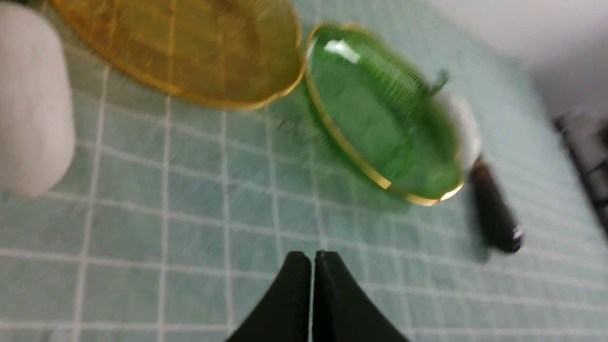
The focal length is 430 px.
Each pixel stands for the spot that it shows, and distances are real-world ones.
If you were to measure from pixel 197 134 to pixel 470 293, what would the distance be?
0.353m

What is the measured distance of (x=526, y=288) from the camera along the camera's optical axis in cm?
58.0

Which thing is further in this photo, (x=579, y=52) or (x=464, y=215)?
(x=579, y=52)

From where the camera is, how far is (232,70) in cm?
41.0

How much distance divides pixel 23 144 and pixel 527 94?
3.502 ft

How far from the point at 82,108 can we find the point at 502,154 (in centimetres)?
66.9

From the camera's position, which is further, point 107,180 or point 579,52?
point 579,52

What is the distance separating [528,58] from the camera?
1.062 metres

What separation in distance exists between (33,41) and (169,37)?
5.73 inches

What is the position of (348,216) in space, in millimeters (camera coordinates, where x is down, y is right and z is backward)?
(40, 42, -419)

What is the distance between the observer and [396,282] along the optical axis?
1.382 feet

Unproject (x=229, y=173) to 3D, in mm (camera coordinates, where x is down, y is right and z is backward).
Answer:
(-3, -63, -353)

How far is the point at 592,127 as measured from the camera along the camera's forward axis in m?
1.288

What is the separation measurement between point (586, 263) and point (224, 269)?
28.55 inches

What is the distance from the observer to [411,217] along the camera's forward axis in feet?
1.579

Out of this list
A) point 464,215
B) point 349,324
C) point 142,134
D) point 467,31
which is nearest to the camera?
point 349,324

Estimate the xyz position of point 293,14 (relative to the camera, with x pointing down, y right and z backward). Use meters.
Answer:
(-0.171, -0.014, -0.455)

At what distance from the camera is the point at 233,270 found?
1.039 ft

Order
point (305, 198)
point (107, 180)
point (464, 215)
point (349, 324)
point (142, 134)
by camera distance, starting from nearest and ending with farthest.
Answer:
1. point (349, 324)
2. point (107, 180)
3. point (142, 134)
4. point (305, 198)
5. point (464, 215)

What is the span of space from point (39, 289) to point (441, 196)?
1.260 feet

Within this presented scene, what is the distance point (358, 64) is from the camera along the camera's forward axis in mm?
555

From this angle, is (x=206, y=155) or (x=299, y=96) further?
(x=299, y=96)

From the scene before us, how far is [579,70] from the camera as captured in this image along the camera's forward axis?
1.109m
